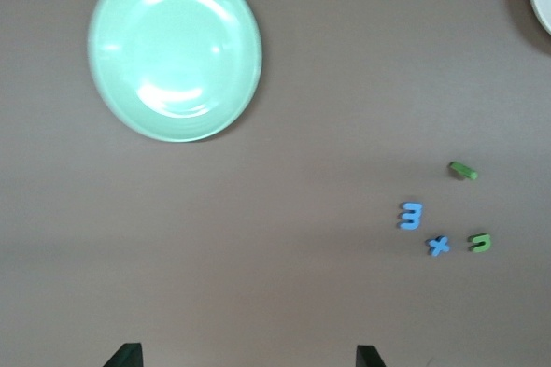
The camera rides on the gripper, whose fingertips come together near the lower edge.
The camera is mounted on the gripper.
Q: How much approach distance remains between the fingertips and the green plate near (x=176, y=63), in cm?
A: 30.6 cm
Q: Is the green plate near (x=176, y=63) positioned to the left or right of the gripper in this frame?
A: left
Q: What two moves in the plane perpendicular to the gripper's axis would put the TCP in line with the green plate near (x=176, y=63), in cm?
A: 10.8 cm left and 24.2 cm up
